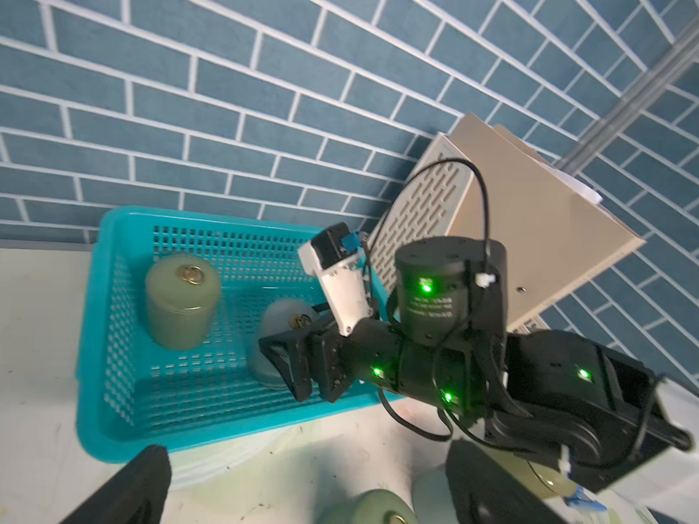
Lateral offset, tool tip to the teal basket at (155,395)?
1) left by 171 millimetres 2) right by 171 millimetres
1) left by 171 millimetres
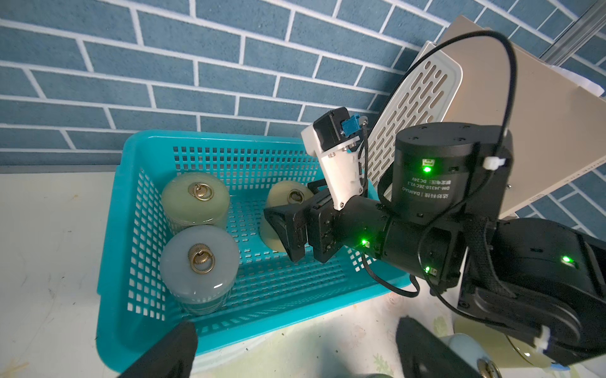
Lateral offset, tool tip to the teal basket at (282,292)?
left by 20 millimetres
